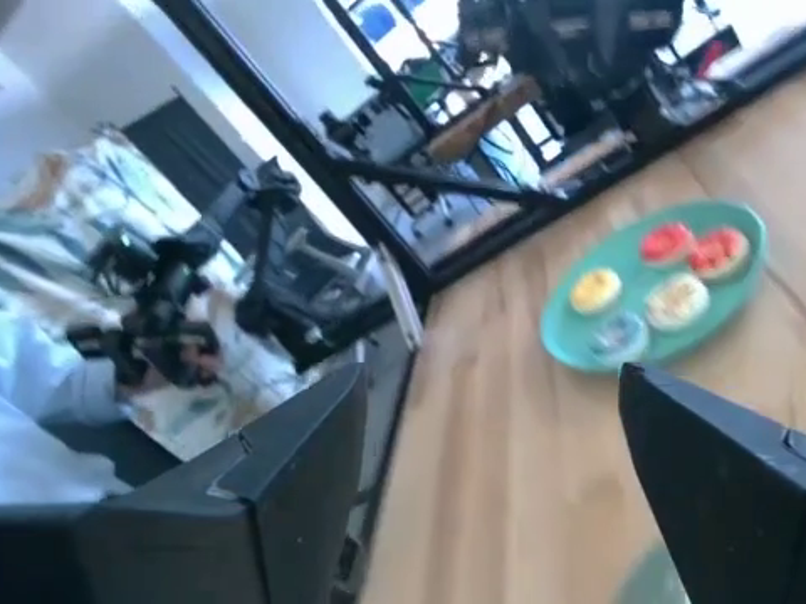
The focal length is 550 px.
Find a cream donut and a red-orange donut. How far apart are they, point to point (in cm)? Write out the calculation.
Cream donut: pixel (679, 301), depth ≈ 40.9 cm
Red-orange donut: pixel (716, 259), depth ≈ 42.3 cm
Offset across the image ≈ 4.7 cm
Depth offset = 42.3 - 40.9 = 1.4 cm
Straight-line distance = sqrt(offset across the image^2 + depth offset^2) = sqrt(4.7^2 + 1.4^2) = 4.9 cm
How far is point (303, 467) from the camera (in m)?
0.07
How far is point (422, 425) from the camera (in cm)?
55.2
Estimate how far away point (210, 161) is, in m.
3.47
